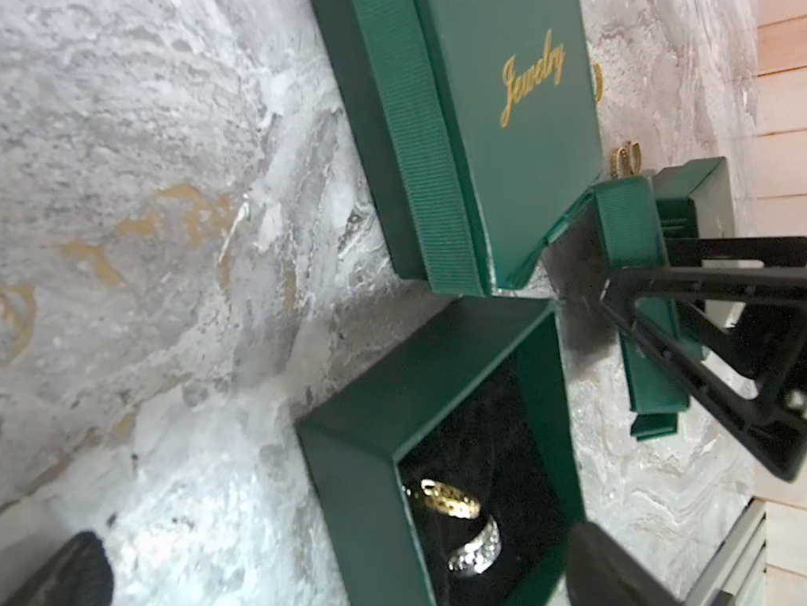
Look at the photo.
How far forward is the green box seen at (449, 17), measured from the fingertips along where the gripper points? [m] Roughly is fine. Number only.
0.06

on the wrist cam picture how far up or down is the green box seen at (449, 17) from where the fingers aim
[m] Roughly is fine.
0.08 up

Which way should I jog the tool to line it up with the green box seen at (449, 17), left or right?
right

